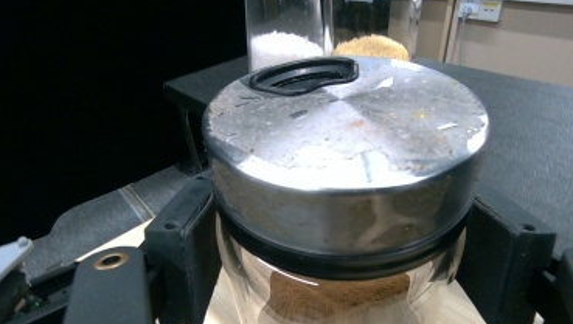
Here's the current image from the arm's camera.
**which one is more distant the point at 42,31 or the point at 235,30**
the point at 235,30

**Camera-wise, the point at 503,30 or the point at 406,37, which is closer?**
the point at 406,37

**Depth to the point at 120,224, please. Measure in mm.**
approximately 1352 millimeters

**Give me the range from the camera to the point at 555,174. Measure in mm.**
approximately 169 millimeters

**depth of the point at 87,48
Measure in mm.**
approximately 1014 millimeters

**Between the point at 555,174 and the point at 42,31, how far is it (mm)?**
approximately 1156 millimeters

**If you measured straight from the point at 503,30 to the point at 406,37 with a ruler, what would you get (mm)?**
approximately 1522 millimeters

